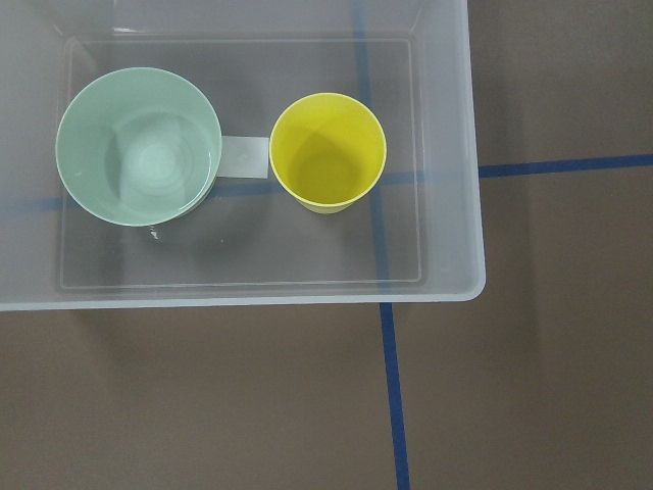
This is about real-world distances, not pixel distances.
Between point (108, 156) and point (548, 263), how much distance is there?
36.9 centimetres

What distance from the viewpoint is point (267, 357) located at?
0.375 meters

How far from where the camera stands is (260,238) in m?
0.386

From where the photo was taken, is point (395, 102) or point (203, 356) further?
point (395, 102)

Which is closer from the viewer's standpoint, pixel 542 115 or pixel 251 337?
pixel 251 337

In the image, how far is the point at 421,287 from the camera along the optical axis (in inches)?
14.97

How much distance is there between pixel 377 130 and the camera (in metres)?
0.319

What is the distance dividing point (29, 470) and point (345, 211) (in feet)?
1.038

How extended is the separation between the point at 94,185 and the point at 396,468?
0.321 m

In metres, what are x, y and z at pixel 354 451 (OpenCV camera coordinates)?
(0.021, 0.158, 0.369)

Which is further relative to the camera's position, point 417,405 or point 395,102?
point 395,102

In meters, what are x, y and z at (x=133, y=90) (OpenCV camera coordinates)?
(-0.151, -0.122, 0.369)

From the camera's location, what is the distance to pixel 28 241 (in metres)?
0.350

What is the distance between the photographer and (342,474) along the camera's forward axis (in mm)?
367

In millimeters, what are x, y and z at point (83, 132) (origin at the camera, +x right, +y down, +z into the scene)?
(-187, -88, 363)

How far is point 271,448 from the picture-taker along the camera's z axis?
367 millimetres

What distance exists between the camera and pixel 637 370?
0.381 metres

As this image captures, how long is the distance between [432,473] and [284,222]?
0.229 meters

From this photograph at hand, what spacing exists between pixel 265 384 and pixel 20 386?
0.625 ft

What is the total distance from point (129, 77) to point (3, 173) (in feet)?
0.365

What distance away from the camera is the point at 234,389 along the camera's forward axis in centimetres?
37.2
